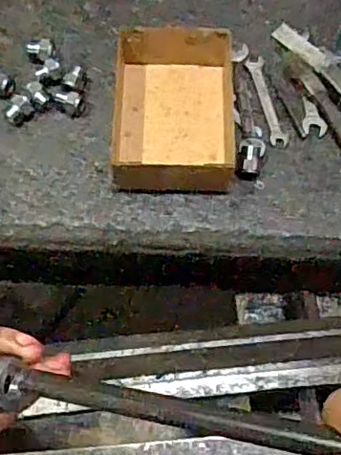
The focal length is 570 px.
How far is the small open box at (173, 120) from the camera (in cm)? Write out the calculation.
Edges: (172, 26), (172, 191)
Actual size across the view ≈ 16.5 cm
Apparent size = 191 − 26 = 165 px
Distance = focal length × actual size / apparent size = 570 × 16.5 / 165 = 57.0 cm
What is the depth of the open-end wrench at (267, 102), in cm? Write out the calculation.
Edges: (252, 58), (283, 147)
Actual size across the view ≈ 10.0 cm
Apparent size = √((283 − 252)² + (147 − 58)²) = 94 px
Distance = focal length × actual size / apparent size = 570 × 10.0 / 94 = 60.6 cm
